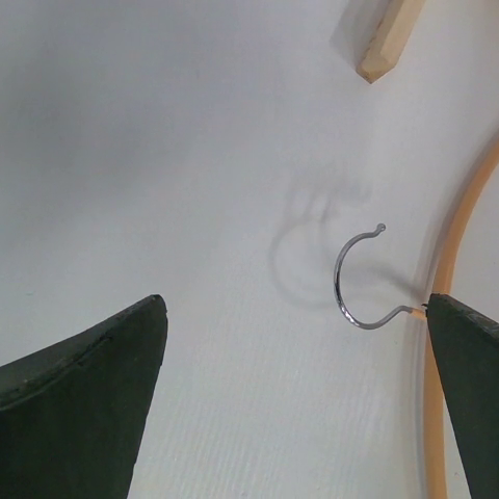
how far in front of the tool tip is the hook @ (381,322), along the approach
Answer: About 1.9 inches
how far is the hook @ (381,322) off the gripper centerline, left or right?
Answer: Right 1.8 inches
